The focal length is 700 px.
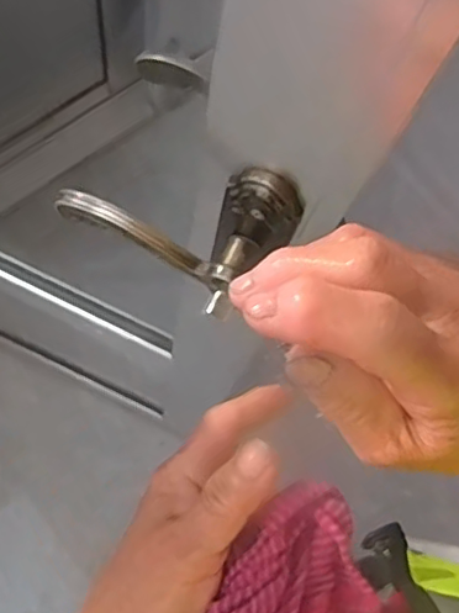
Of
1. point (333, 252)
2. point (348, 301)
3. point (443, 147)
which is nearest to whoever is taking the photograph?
point (348, 301)

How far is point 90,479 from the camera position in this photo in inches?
49.42

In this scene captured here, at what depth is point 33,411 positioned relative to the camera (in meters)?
1.252

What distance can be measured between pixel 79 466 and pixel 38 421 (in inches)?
4.35

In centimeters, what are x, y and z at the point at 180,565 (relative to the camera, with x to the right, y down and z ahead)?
(-1.9, 10.2, 27.2)

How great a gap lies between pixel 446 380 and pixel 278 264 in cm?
6.7

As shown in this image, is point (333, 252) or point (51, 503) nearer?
point (333, 252)

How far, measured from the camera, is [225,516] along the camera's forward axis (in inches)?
10.86

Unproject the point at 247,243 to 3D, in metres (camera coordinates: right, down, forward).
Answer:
(0.009, -0.032, 0.361)

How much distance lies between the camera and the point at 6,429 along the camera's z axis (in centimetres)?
123.8

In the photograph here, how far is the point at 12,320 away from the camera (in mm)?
1157

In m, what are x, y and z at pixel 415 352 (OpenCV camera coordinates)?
(0.057, 0.014, 0.217)

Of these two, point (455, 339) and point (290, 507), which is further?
point (290, 507)

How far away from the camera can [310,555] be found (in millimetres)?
280

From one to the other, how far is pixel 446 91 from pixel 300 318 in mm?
1616

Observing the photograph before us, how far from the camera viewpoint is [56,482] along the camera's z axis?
1.230 metres

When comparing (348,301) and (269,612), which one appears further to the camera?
(269,612)

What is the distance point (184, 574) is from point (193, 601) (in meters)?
0.012

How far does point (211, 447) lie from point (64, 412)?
0.996m

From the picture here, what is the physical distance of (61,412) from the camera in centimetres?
126.1

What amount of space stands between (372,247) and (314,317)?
3.6 cm

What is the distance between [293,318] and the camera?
0.691 ft

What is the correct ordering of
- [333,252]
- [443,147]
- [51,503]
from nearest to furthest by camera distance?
[333,252] < [51,503] < [443,147]
